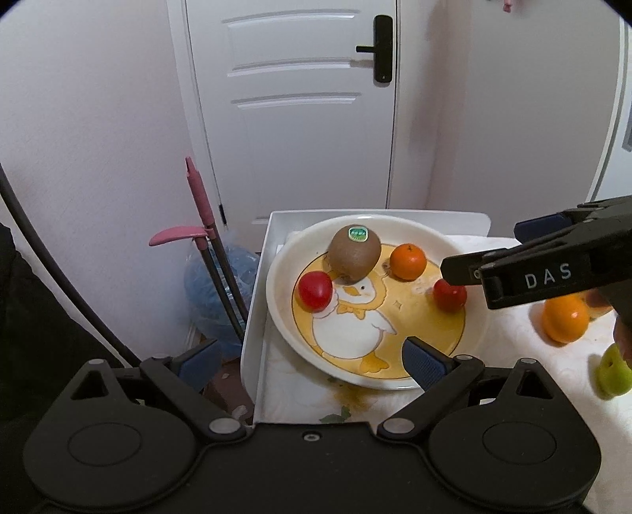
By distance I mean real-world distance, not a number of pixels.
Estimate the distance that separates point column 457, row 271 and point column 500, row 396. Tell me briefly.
Best guess: 11.9 cm.
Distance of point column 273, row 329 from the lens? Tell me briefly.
Close to 24.5 cm.
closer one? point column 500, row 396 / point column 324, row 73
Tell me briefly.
Point column 500, row 396, by the look of it.
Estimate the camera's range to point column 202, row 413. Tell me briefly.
Point column 202, row 413 sits about 6.4 cm away.
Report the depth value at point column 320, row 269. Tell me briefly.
It's about 30.0 cm away.
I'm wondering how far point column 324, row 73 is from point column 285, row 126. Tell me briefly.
My estimate is 26.4 cm.
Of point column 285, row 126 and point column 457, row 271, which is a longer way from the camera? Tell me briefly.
Point column 285, row 126, I'd say.
